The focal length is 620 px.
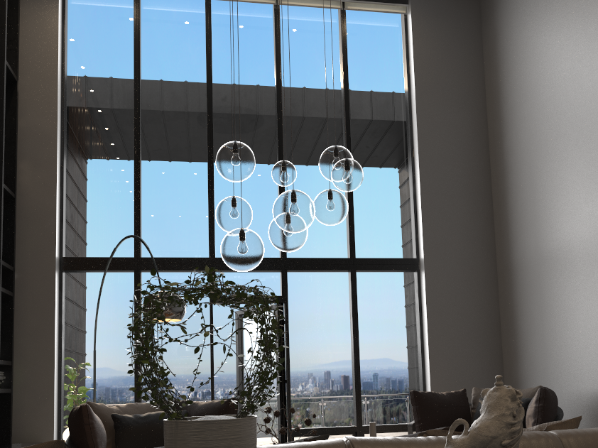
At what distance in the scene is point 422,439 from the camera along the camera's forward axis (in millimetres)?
1745

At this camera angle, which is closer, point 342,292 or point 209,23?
point 342,292

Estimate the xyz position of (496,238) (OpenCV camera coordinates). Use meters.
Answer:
(2.48, 0.19, 7.80)

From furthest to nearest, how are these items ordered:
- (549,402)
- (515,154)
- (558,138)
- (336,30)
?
1. (336,30)
2. (515,154)
3. (558,138)
4. (549,402)

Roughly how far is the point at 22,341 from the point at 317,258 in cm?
346

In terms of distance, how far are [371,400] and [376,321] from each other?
98 centimetres

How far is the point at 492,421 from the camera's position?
57.3 inches

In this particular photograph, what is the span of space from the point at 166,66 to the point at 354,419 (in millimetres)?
4903

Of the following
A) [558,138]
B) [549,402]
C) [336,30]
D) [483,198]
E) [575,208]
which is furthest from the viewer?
[336,30]

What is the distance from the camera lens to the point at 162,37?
816 centimetres

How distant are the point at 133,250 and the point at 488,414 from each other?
21.0 ft

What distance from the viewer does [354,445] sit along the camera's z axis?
5.52 feet

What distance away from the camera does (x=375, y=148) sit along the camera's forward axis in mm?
8206

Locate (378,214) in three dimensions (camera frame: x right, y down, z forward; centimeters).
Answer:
(101, -11, 798)

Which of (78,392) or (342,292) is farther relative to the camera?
(342,292)

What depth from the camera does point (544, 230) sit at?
670 centimetres

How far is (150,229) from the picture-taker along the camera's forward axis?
296 inches

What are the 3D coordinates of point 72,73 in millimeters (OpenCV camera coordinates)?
(-2694, -1764, 7866)

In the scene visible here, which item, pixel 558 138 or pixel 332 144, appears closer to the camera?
pixel 558 138

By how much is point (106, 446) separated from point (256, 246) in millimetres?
2453

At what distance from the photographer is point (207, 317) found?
734 cm

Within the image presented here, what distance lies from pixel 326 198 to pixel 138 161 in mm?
4133

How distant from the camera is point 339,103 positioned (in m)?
8.29
